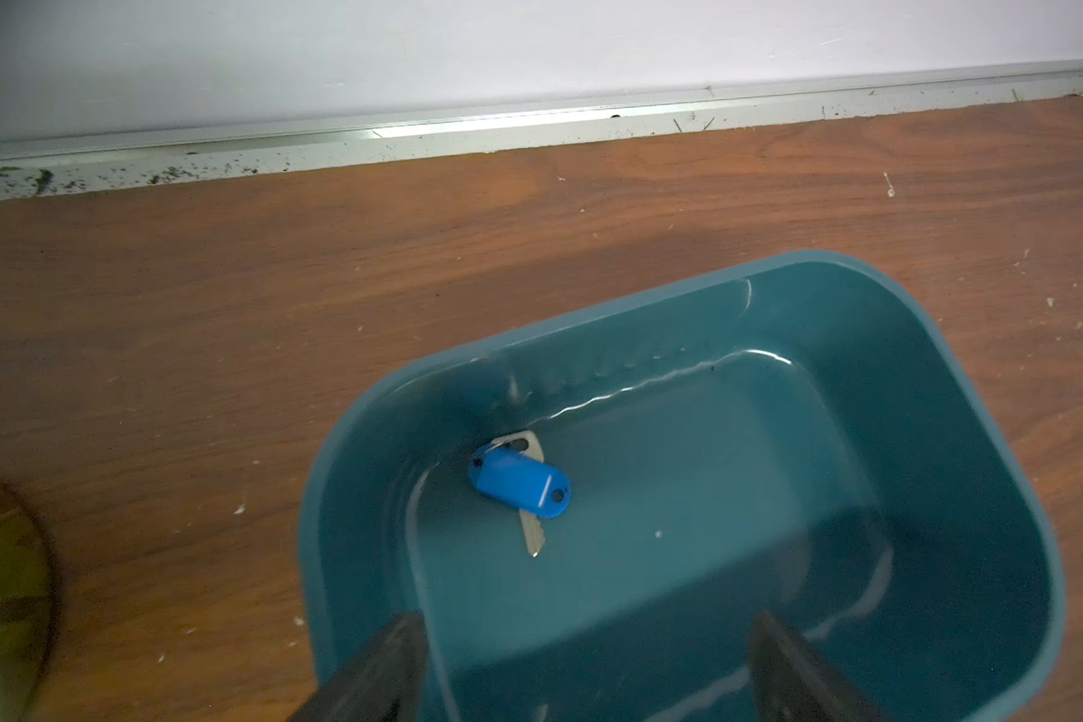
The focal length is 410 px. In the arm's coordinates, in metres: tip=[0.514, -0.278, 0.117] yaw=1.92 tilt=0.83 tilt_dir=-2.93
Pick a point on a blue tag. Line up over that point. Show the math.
Blue tag: pixel (523, 482)
Spot straight below the gripper: (548, 586)
Offset right in the image ≈ -0.014 m
Offset up in the image ≈ 0.040 m
Image right, in the arm's axes = (cos(yaw), sin(yaw)) = (cos(1.92), sin(1.92)) = (-0.342, 0.940)
Image up, in the arm's axes = (-sin(yaw), cos(yaw)) = (-0.940, -0.342)
Move = offset right * image right + offset up * image up = -0.014 * (-0.342, 0.940) + 0.040 * (-0.940, -0.342) = (-0.033, -0.027) m
Target = tip + move = (0.514, -0.278) + (-0.033, -0.027) = (0.481, -0.305) m
Length of the move = sqrt((-0.033)^2 + (-0.027)^2) = 0.043 m
Lined up already (within 0.02 m)? 0.043 >= 0.02, so no
